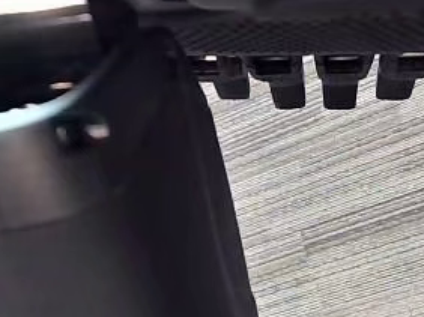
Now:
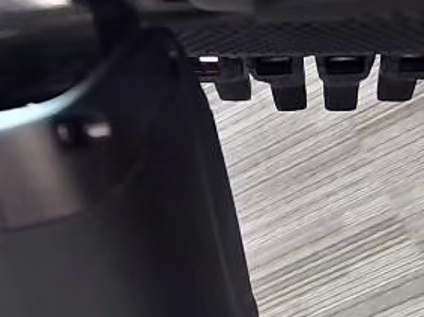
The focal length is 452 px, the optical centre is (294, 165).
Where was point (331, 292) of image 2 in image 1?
out of view
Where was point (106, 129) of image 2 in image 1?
on the gripper
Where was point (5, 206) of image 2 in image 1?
on the gripper
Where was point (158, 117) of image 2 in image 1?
on the gripper
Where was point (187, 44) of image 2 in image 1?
on the gripper
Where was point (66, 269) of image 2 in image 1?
on the gripper
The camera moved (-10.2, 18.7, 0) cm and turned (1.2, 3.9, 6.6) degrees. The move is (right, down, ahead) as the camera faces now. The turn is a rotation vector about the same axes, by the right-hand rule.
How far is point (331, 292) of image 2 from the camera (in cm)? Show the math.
In image 1: out of view, so can't triangulate
Depth by eye ≈ 59.8 cm
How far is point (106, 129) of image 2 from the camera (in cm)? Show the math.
In image 1: it moves with the camera, so can't triangulate
Depth by eye ≈ 4.2 cm
